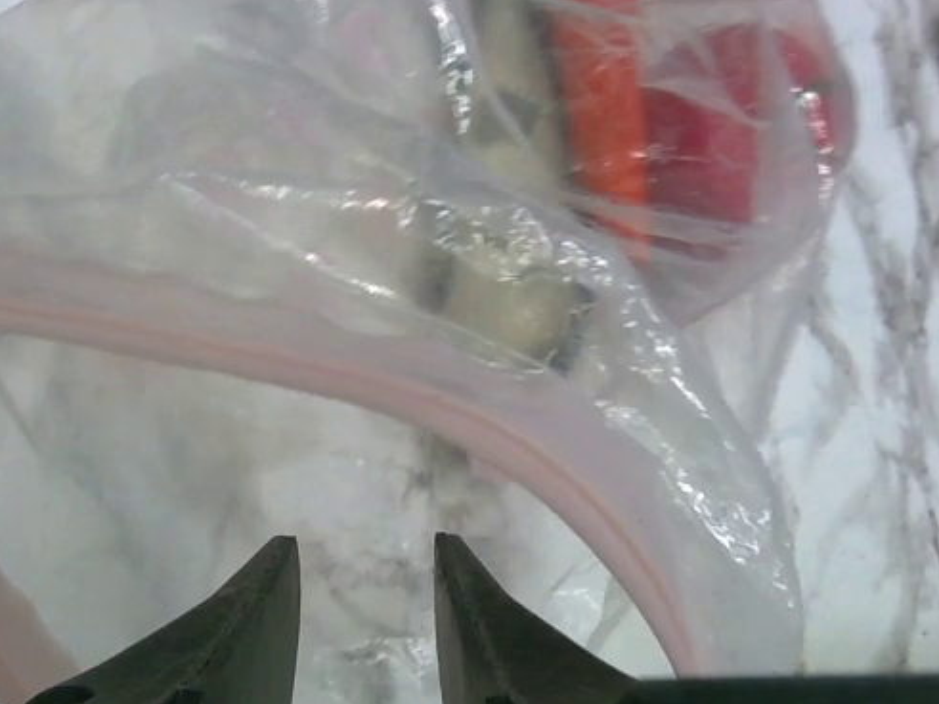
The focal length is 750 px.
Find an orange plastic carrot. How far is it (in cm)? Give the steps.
Location: (595, 44)
Opposite edges: (565, 102), (642, 96)
Size in the image = sqrt((642 - 565)^2 + (102 - 96)^2) = 77 px
Real size ≈ 2.9 cm
Distance from the camera = focal length * real size / size in the image = 750 * 2.9 / 77 = 28.2 cm
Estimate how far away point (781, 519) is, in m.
0.335
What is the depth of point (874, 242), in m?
0.366
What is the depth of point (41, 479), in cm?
21.7
